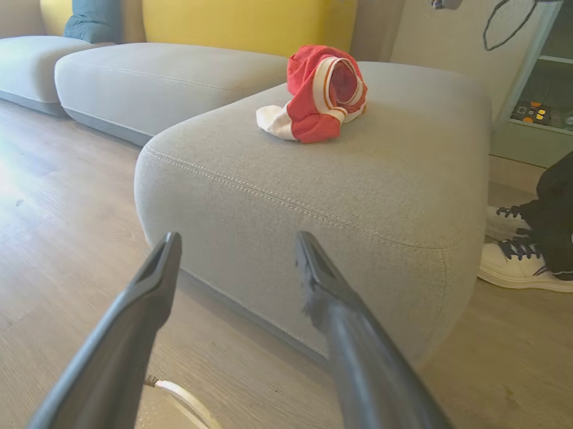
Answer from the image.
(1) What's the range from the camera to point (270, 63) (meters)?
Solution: Roughly 1.012 meters.
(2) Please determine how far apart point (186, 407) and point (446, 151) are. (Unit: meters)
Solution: Roughly 0.515 meters in a straight line.
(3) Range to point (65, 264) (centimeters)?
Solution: About 66.7 centimeters.
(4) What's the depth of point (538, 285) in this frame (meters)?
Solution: Roughly 0.789 meters from the viewpoint.
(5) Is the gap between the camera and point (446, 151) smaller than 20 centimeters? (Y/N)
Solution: N
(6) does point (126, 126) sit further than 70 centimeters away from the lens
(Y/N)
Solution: Y
